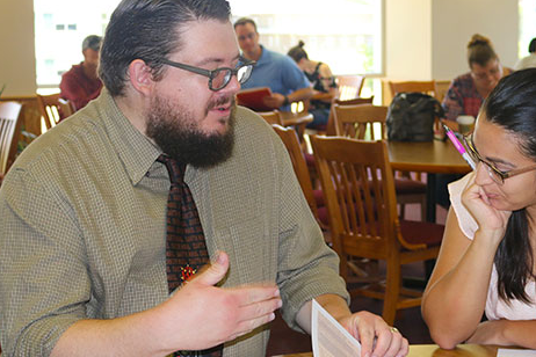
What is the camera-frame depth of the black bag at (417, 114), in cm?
469.9
